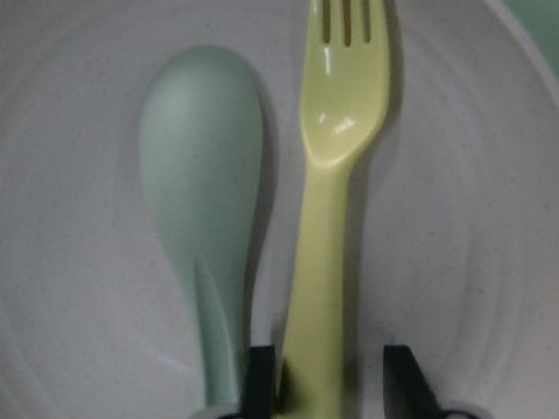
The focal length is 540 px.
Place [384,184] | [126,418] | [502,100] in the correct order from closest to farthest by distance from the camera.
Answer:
[502,100] < [384,184] < [126,418]

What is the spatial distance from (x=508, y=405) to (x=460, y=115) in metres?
0.076

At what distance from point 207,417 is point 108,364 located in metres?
0.064

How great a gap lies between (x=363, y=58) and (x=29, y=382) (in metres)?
0.146

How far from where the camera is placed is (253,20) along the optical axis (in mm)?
150

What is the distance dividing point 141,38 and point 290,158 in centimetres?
5.6

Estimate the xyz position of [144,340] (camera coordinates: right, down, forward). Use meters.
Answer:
(-0.042, 0.040, 0.170)

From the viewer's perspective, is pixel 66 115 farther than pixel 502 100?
Yes

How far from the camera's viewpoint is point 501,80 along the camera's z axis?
0.419ft

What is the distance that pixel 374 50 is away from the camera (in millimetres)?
143

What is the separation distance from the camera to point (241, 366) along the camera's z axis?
0.521 feet

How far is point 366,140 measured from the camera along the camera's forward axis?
0.482 feet

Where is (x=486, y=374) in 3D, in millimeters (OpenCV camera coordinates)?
(56, 44, 146)

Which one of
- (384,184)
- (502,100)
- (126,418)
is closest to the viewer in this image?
(502,100)

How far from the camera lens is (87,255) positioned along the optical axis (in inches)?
6.65

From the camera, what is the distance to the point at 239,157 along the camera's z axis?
0.482 ft

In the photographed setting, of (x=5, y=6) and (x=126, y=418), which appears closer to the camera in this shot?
(x=5, y=6)

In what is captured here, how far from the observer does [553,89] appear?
118mm

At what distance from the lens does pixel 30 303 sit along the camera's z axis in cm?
17.3

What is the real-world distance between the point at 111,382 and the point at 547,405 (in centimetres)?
12.6

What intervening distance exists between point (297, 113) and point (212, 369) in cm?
7.8

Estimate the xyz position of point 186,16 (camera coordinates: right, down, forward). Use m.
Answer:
(-0.026, -0.055, 0.152)

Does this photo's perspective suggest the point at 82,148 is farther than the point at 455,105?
Yes
